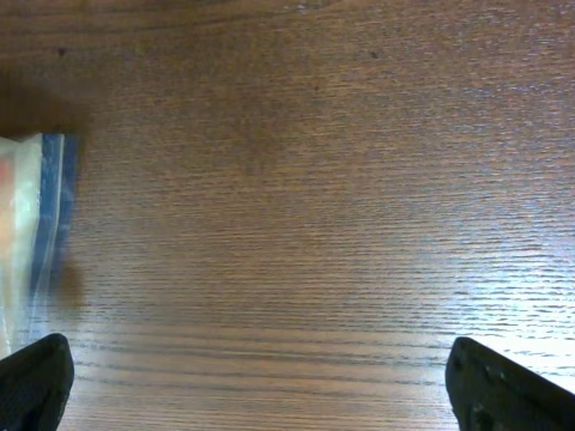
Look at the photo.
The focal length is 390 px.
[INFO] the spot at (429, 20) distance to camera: 5.6in
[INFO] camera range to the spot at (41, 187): 6.5in
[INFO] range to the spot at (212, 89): 6.0in
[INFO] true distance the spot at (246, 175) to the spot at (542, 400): 4.8in
